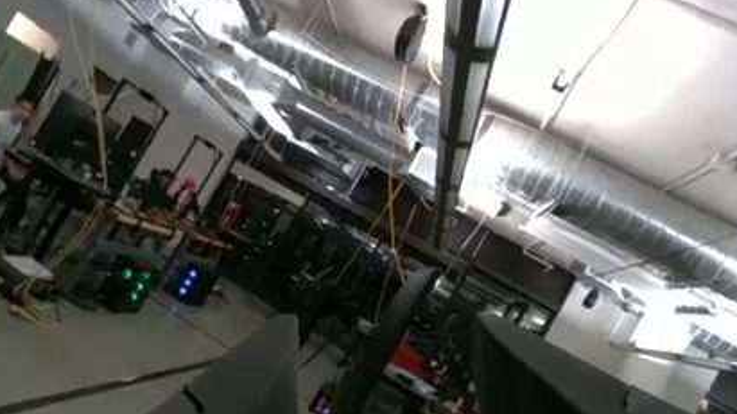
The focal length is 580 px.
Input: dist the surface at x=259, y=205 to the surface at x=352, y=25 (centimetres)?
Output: 203.5 cm
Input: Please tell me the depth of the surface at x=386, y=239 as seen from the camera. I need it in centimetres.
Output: 562.3 cm
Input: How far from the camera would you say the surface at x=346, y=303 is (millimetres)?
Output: 5581 mm
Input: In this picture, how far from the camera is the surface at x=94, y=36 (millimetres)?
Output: 5417 mm
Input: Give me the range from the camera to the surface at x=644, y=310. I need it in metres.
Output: 5.370 m
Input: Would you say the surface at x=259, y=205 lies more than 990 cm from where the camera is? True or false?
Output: False
